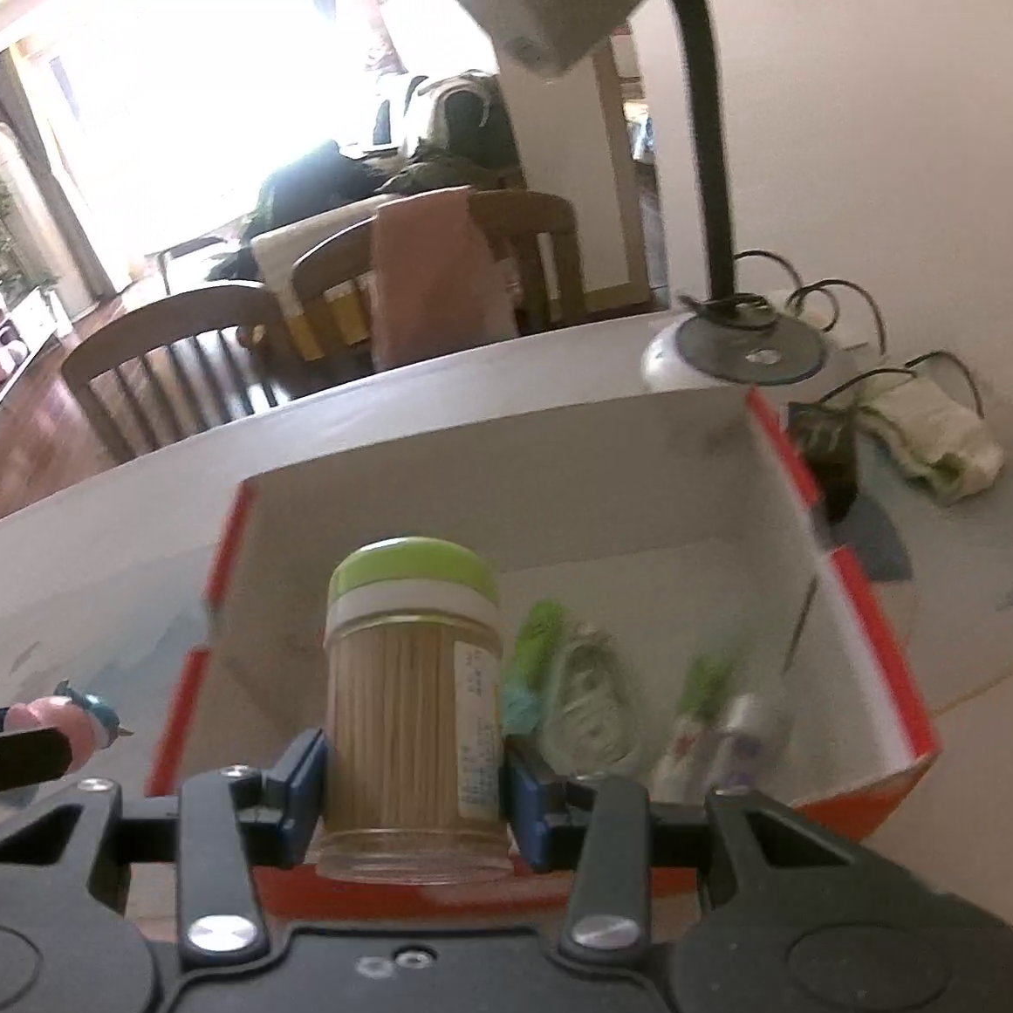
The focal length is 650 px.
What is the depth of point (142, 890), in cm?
31.1
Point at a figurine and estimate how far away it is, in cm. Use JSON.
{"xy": [68, 718], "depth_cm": 21.4}
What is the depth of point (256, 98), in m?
3.29
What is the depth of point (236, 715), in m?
0.29
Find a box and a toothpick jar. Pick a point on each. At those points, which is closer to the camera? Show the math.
Box: pixel (883, 681), depth ≈ 17.9 cm
Toothpick jar: pixel (414, 687), depth ≈ 12.5 cm
Depths: 12.5 < 17.9
Closer to the camera: toothpick jar
